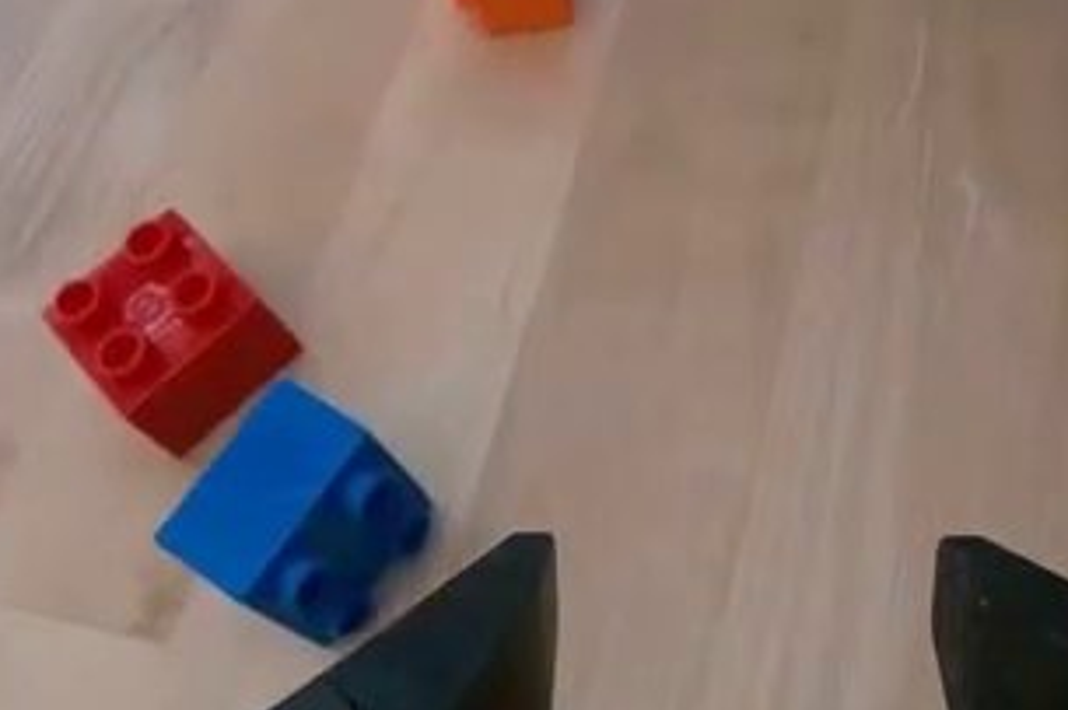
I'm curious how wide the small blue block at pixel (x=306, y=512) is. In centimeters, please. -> Probably around 3.2 cm.
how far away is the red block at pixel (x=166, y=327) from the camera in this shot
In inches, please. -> The depth is 8.0 in.
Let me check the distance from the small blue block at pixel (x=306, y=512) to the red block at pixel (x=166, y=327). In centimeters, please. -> Roughly 5.7 cm in a straight line.
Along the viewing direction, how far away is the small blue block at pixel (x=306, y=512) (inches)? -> Around 6.6 in.
